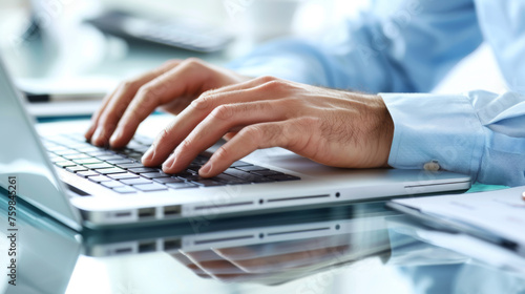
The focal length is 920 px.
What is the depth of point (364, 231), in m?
0.532
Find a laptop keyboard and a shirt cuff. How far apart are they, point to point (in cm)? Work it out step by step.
Laptop keyboard: at (139, 174), depth ≈ 59.0 cm
Shirt cuff: at (435, 132), depth ≈ 64.8 cm
Gap in the image plane ≈ 20.3 cm
Depth gap = 64.8 − 59.0 = 5.8 cm
Straight-line distance = √(gap in the image plane² + depth gap²) = √(20.3² + 5.8²) = 21.1 cm
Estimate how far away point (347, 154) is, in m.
0.616
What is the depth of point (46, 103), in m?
0.944
